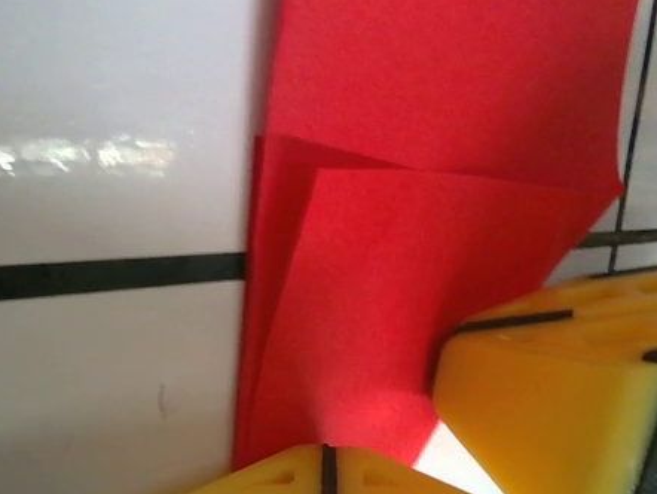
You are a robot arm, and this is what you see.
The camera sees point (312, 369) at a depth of 92 mm.
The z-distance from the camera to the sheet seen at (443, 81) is 98 mm.
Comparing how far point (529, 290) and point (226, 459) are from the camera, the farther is point (529, 290).
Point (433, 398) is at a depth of 113 mm.
